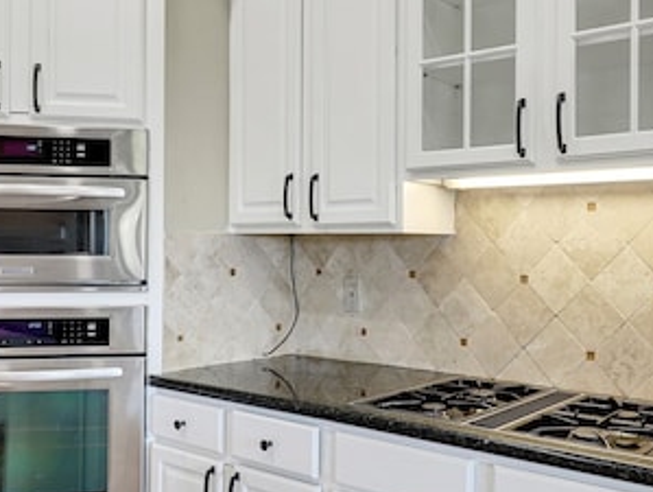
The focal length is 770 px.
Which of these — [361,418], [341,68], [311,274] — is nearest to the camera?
[361,418]

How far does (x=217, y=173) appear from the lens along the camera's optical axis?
109 inches

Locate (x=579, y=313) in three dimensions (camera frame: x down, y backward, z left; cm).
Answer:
(20, -220, -75)

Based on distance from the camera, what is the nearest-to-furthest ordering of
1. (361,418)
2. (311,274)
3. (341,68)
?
(361,418) → (341,68) → (311,274)

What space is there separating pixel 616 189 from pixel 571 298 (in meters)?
0.35

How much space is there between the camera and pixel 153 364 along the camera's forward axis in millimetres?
2620

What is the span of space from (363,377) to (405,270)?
41 centimetres

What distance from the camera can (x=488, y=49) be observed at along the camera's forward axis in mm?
2066

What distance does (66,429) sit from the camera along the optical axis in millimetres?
2580

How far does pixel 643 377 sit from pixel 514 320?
439mm

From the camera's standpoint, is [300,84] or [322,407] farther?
[300,84]

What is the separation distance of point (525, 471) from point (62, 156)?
175cm

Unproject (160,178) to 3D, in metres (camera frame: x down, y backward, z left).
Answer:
(-0.22, -2.62, 0.54)

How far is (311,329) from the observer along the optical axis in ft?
9.72

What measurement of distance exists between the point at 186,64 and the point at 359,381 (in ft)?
4.05

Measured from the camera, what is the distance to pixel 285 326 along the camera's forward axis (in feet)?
9.76

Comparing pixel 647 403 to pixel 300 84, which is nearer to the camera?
pixel 647 403

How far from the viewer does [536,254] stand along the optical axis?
7.54 feet

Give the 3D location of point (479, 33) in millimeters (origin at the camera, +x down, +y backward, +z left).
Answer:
(-588, -2090, -427)

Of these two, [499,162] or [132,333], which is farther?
[132,333]

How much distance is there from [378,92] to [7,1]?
121 centimetres

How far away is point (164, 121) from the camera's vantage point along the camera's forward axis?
8.72 ft

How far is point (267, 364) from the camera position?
9.17ft
